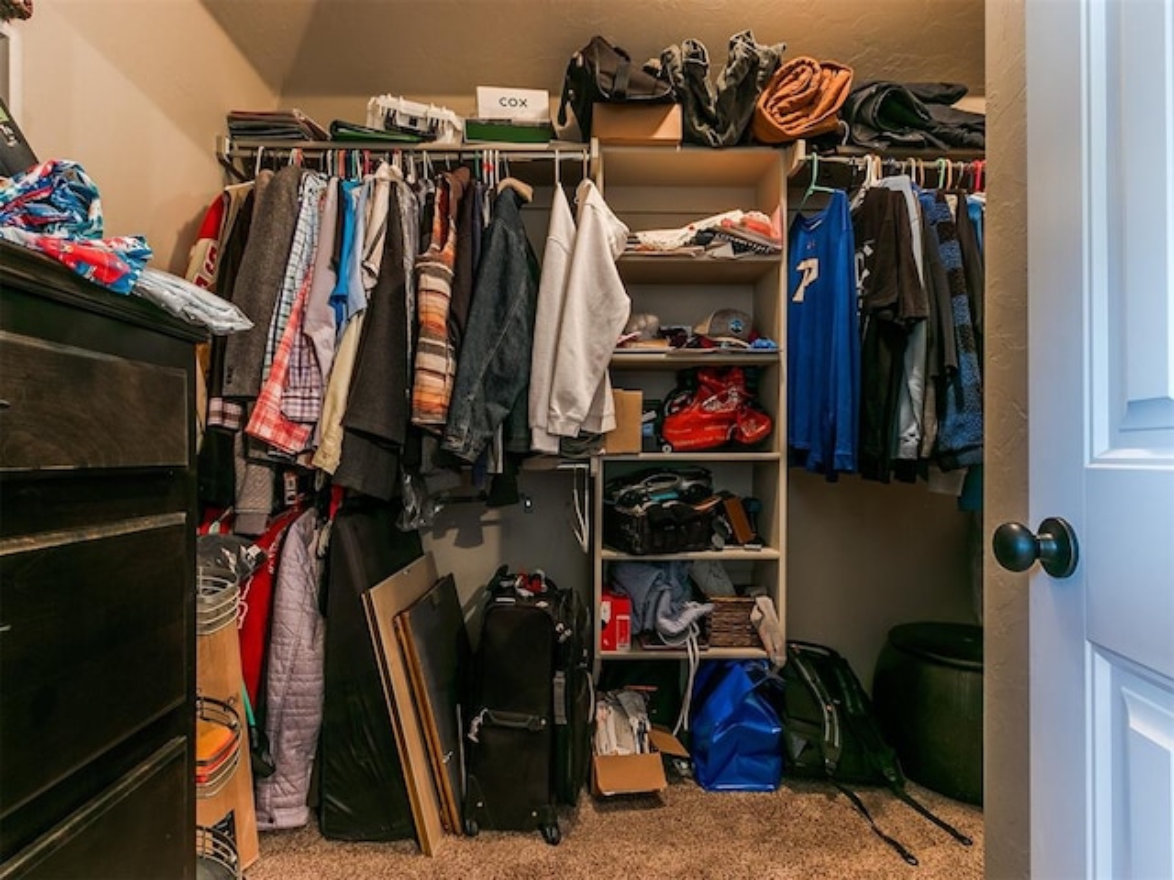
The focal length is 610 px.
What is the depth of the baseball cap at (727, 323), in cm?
193.5
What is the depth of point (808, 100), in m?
1.772
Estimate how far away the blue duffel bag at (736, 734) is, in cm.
176.5
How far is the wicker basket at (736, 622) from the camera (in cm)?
186.3
